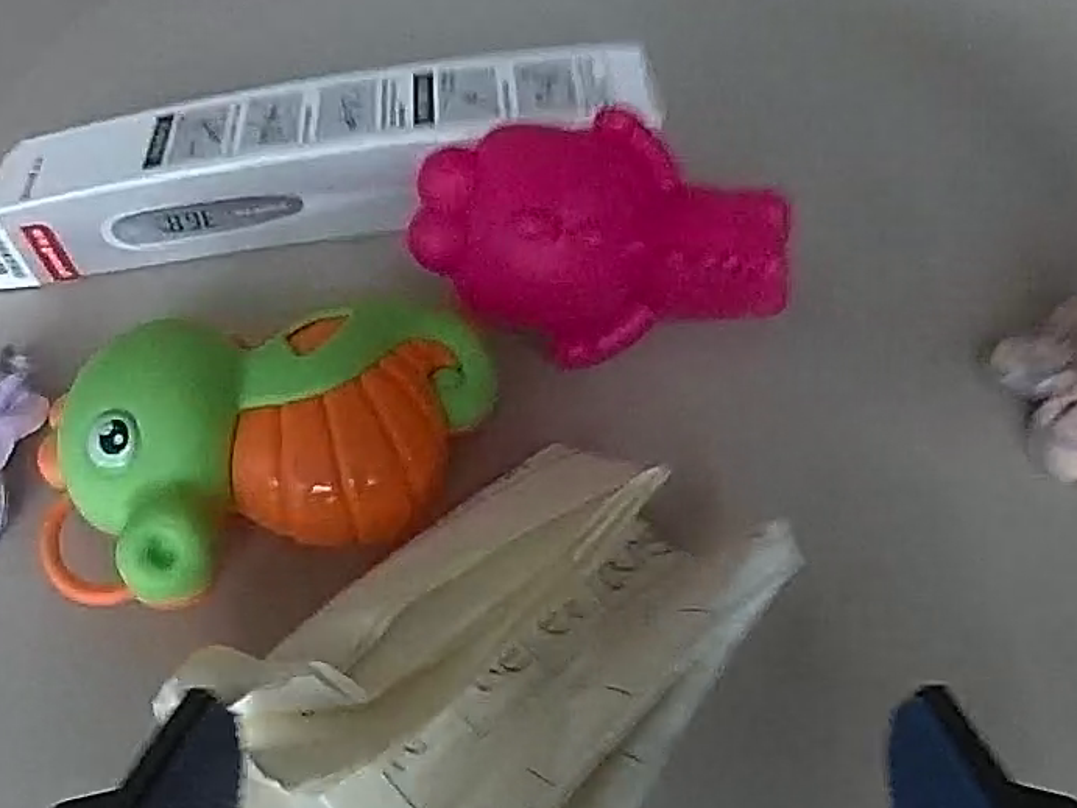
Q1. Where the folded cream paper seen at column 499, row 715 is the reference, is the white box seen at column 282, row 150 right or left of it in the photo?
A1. left

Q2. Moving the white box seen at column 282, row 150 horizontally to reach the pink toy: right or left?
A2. right

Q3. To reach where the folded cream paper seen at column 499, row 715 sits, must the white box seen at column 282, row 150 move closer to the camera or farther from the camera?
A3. closer

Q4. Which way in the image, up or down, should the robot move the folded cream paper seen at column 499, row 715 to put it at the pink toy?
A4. up

